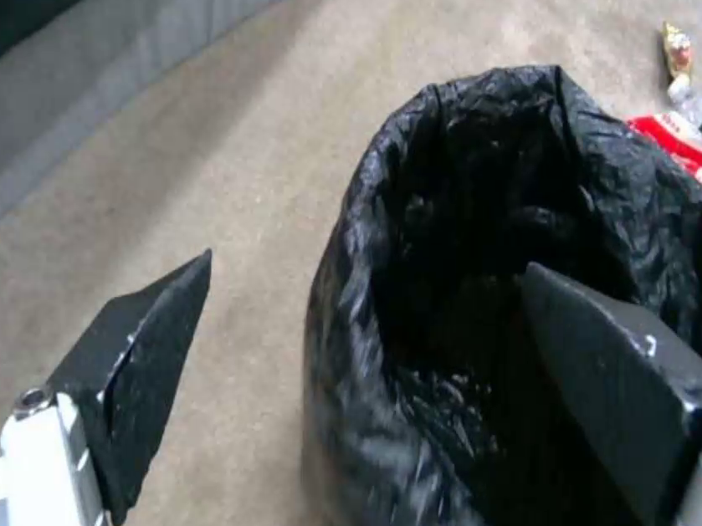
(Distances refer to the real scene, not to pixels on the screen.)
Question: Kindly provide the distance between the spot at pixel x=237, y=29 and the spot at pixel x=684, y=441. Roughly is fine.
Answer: Roughly 73 cm

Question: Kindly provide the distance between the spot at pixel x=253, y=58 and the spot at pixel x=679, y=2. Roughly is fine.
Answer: Roughly 108 cm

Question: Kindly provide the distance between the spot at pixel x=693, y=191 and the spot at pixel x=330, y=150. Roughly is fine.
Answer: Roughly 43 cm

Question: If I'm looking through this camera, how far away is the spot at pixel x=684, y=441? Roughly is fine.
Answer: Roughly 8 cm

